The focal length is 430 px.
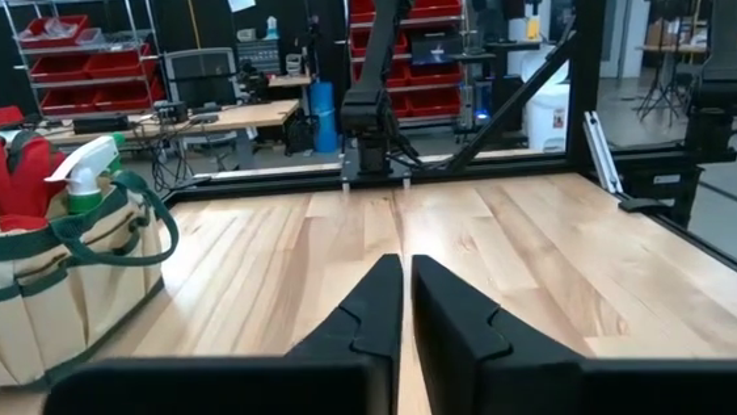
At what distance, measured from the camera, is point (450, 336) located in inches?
2.78

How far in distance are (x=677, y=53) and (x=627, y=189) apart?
5380mm

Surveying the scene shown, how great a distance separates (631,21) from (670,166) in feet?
18.148

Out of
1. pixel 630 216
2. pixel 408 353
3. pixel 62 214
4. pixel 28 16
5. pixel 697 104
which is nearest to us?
pixel 408 353

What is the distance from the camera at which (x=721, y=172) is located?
318.2cm

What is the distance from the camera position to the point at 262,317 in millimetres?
420

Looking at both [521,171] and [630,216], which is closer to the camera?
[630,216]

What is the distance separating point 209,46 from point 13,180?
501.2 centimetres

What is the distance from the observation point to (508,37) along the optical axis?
3.822 m

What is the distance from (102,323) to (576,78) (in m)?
0.743

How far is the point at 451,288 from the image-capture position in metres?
0.083

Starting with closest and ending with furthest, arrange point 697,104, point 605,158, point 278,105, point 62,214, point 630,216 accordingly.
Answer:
point 62,214 < point 630,216 < point 605,158 < point 697,104 < point 278,105

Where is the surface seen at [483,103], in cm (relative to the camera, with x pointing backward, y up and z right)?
(-441.6, 108.8, 119.7)

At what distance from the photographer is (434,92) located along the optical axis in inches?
185.89

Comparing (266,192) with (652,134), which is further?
(652,134)

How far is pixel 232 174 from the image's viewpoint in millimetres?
889

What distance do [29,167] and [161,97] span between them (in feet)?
16.131

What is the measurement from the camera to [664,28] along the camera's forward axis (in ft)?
16.109

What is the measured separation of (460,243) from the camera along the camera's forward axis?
0.535 meters

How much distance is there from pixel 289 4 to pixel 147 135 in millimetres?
3262

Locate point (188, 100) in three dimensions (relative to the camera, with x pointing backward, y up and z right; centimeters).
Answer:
(-310.9, 78.7, -132.8)

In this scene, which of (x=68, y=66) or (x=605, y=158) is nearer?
(x=605, y=158)

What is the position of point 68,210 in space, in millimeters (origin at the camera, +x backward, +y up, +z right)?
(-413, -3, -294)
